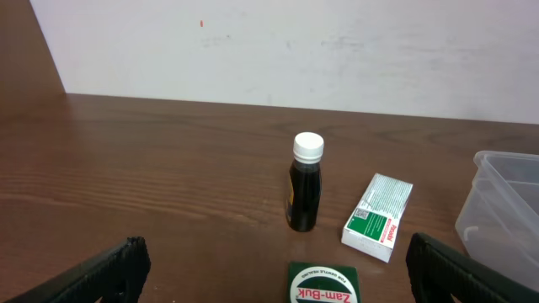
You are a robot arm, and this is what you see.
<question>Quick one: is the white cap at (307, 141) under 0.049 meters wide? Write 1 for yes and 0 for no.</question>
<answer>1</answer>
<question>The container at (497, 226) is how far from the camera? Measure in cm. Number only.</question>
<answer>25.2</answer>
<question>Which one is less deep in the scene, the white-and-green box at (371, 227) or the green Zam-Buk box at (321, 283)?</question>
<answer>green Zam-Buk box</answer>
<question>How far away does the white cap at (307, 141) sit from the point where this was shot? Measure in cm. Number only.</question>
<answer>26.6</answer>
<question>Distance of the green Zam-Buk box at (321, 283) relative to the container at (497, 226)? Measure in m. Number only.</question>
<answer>0.173</answer>
